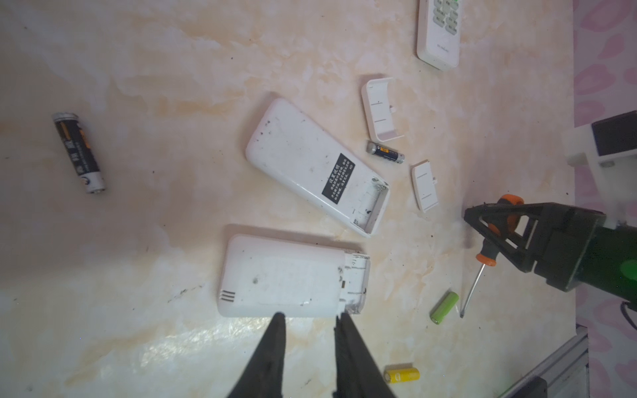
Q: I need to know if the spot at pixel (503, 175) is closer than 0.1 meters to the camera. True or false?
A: false
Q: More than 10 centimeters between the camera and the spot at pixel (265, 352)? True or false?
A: false
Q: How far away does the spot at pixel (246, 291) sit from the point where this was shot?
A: ~0.155 meters
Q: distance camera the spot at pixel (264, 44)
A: ~0.177 meters
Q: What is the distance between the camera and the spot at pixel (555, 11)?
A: ~0.393 meters
